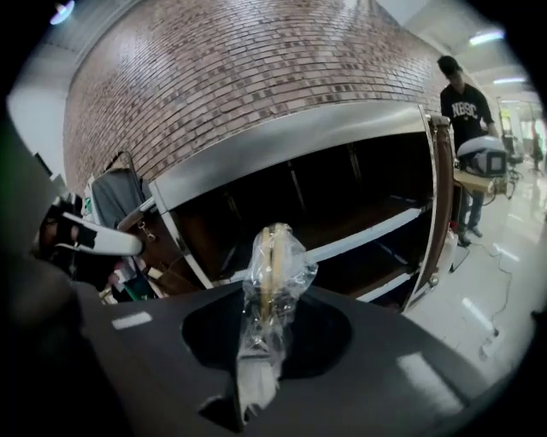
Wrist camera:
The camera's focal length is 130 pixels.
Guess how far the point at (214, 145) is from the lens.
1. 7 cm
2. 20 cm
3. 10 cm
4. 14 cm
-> 2. 20 cm
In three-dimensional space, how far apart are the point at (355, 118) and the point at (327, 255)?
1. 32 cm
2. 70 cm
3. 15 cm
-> 1. 32 cm
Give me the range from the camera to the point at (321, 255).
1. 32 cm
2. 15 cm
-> 1. 32 cm
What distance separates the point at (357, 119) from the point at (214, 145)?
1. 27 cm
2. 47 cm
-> 1. 27 cm
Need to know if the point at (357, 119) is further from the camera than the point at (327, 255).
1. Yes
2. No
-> 2. No
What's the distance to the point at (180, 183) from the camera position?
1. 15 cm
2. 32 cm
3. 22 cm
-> 3. 22 cm
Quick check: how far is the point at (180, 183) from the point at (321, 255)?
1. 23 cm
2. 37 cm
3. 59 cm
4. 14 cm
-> 2. 37 cm
